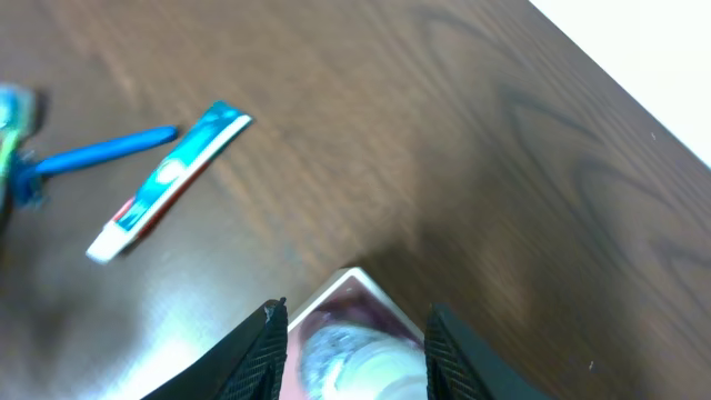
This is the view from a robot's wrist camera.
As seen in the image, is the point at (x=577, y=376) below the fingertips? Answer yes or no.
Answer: yes
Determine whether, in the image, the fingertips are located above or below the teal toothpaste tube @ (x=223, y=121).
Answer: below
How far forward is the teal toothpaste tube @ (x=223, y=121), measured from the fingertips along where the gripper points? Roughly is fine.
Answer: 8 in
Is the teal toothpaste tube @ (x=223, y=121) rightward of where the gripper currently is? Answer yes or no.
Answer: no
